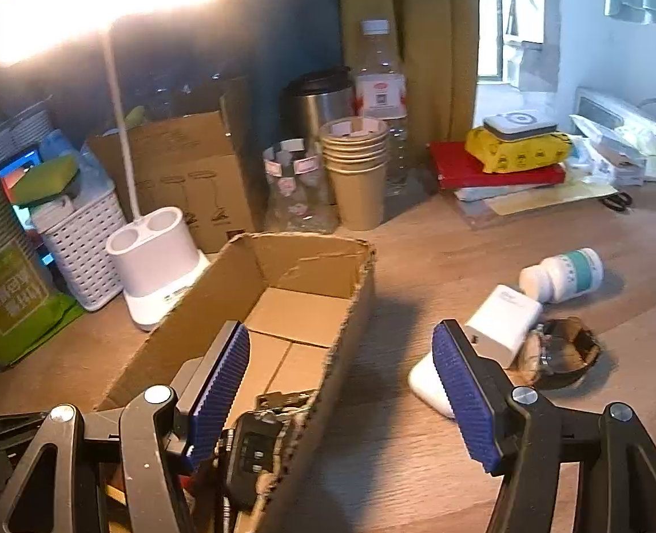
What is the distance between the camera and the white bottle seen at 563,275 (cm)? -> 25.5cm
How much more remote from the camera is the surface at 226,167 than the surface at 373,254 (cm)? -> 7.5cm
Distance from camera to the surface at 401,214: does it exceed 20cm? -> yes
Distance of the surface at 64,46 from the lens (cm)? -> 32.0cm
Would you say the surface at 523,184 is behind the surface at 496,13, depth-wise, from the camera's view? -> no
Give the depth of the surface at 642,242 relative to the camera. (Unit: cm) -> 30.4cm
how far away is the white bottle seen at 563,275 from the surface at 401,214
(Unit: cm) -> 21.6cm
